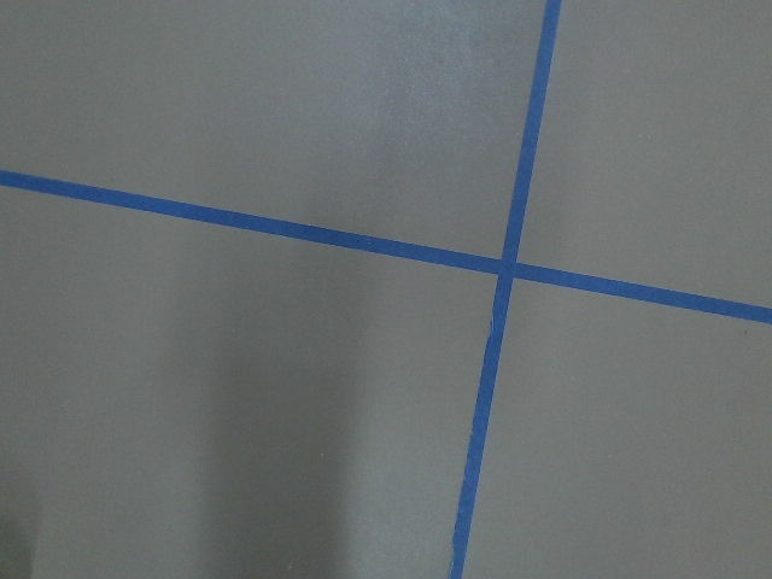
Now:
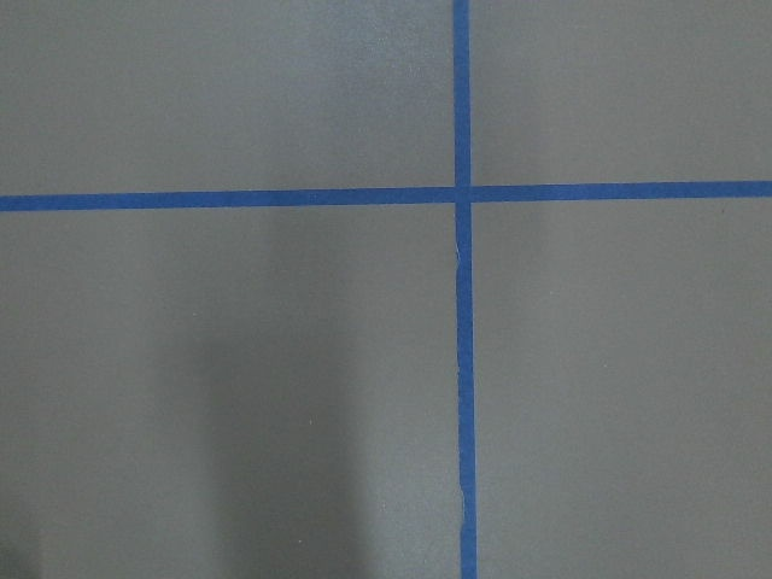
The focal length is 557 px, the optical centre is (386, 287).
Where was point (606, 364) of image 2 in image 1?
[611, 455]
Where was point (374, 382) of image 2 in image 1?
[390, 429]
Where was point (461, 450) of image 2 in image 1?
[459, 510]
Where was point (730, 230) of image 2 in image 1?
[749, 351]
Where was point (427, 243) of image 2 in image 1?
[465, 307]
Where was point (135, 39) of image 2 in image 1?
[230, 64]
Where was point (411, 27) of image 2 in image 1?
[489, 104]
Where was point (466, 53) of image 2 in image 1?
[534, 139]
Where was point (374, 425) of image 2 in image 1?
[382, 470]
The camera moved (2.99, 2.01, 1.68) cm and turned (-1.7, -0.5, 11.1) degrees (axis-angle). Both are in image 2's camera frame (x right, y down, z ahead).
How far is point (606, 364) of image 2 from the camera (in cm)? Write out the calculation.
Match in image 1: (611, 455)
Lens distortion: small
With the camera's turn undone = (611, 455) rotated by (1.7, 0.5, -11.1) degrees = (641, 391)
Shift in x = 641 - 606 = 35 px
Pixels from centre = 641 - 386 = 255 px
Depth = (focal length * move right - pixels from centre * move ahead) / shift = (557 * 2.99 - 255 * 1.68) / 35 = (1665.43 - 428.4) / 35 = 1237.03 / 35 = 35.3 cm
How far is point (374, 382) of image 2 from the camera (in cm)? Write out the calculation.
Match in image 1: (390, 429)
Lens distortion: small
With the camera's turn undone = (390, 429) rotated by (1.7, 0.5, -11.1) degrees = (420, 408)
Shift in x = 420 - 374 = 46 px
Pixels from centre = 420 - 386 = 34 px
Depth = (focal length * move right - pixels from centre * move ahead) / shift = (557 * 2.99 - 34 * 1.68) / 46 = (1665.43 - 57.12) / 46 = 1608.31 / 46 = 35.0 cm
